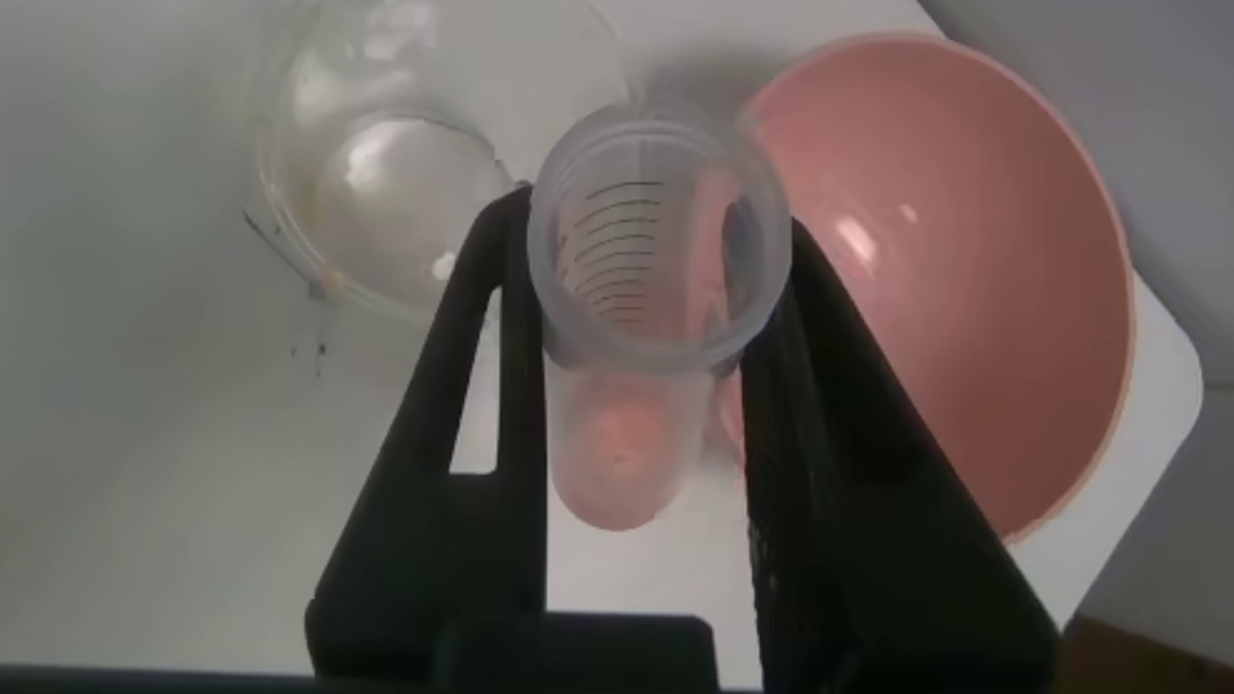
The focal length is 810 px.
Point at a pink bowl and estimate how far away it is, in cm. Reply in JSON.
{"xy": [942, 185], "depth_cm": 27.8}
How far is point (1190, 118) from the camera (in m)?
0.288
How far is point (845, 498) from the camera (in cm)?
7.7
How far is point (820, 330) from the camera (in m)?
0.097
